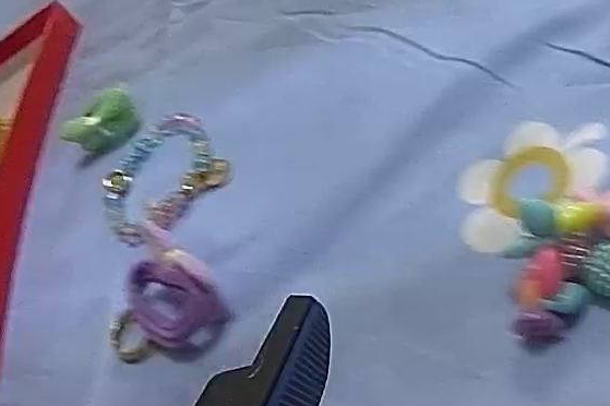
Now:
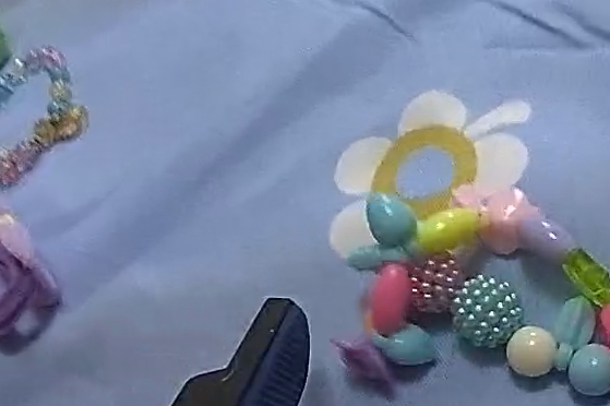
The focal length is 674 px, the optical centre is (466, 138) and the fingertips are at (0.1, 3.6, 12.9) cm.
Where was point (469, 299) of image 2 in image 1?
[596, 267]
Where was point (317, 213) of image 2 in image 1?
[449, 221]
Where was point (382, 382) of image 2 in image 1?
[550, 331]
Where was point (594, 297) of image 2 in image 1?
out of view
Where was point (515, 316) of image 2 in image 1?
out of view
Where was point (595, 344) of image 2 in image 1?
out of view
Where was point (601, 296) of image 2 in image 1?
out of view
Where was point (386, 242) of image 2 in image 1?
[540, 233]
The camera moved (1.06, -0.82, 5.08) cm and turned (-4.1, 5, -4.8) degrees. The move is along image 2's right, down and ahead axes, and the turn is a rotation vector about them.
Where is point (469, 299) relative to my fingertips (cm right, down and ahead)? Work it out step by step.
Match in image 1: (596, 267)
Lens distortion: small
Corrected for the turn = (596, 267) rotated by (4.1, -5, 4.8) degrees = (526, 224)
Disparity in y = 224 − 299 = -75 px
Pixels from centre = 224 − 138 = 86 px
Depth = (focal length × move down − pixels from centre × move ahead) / disparity = (674 × (-0.82) − 86 × 5.08) / (-75) = (-552.68 − 436.88) / (-75) = -989.56 / (-75) = 13.2 cm
Right of the camera = (x − centre x) × depth / focal length = (469 − 466) × 13.2 / 674 = 0.1 cm
Down from the camera = (y − centre y) × depth / focal length = (299 − 138) × 13.2 / 674 = 3.2 cm
Offset = (right, down, depth) − fingertips = (0.1, 3.2, 13.2) − (0.1, 3.6, 12.9) = (0.0, -0.4, 0.3) cm
Between the fingers? yes
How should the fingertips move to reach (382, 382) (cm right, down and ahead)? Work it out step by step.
Match in image 1: (550, 331)
Lens distortion: significant, but it mostly cancels in the depth
Corrected for the turn = (550, 331) rotated by (4.1, -5, 4.8) degrees = (476, 283)
Disparity in y = 283 − 382 = -99 px
Pixels from centre = 283 − 138 = 145 px
Depth = (focal length × move down − pixels from centre × move ahead) / disparity = (674 × (-0.82) − 145 × 5.08) / (-99) = (-552.68 − 736.6) / (-99) = -1289.28 / (-99) = 13.0 cm
Right of the camera ≈ -1.7 cm
Down from the camera ≈ 5.0 cm
Offset = (right, down, depth) − fingertips = (-1.7, 5.0, 13.0) − (0.1, 3.6, 12.9) = (-1.8, 1.4, 0.1) cm
Between the fingers? maybe
